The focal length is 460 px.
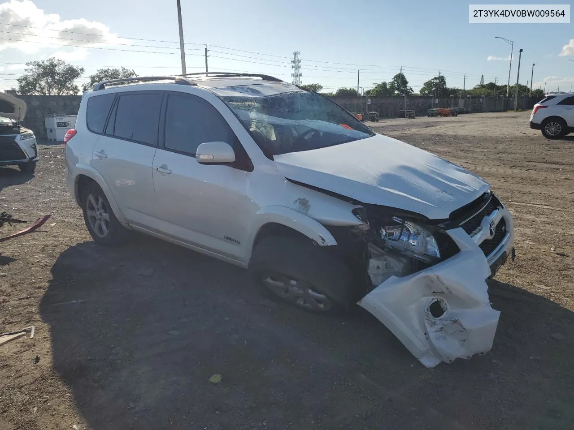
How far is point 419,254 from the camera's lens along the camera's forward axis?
2.96 meters

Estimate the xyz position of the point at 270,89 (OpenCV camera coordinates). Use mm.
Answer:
(-161, -1204, 4410)

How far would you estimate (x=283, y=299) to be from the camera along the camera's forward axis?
3490 mm

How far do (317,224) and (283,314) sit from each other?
964mm

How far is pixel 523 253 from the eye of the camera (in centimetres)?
483

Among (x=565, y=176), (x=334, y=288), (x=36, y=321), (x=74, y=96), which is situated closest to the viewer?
(x=334, y=288)

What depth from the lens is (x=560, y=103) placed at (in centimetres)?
1628

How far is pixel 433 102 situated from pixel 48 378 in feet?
249

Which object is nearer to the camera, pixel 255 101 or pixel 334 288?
pixel 334 288

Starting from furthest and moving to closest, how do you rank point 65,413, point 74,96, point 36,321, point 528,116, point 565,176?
point 528,116 > point 74,96 > point 565,176 > point 36,321 > point 65,413

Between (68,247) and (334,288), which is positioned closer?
(334,288)

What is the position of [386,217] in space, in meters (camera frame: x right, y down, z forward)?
(0.66, 0.02, 3.03)

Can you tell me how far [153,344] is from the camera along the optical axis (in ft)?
10.7

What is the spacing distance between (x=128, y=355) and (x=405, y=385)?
1.83m

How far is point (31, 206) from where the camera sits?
24.7ft

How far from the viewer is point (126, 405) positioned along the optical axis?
8.62 feet

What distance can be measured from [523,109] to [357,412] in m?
85.2

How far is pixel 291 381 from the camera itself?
2822 mm

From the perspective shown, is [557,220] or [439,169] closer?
[439,169]

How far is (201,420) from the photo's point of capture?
2494mm

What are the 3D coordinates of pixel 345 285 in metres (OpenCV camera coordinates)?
(0.40, 0.48, 3.09)

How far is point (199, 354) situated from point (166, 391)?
422 mm

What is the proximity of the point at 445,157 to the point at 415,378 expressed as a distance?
10.5m
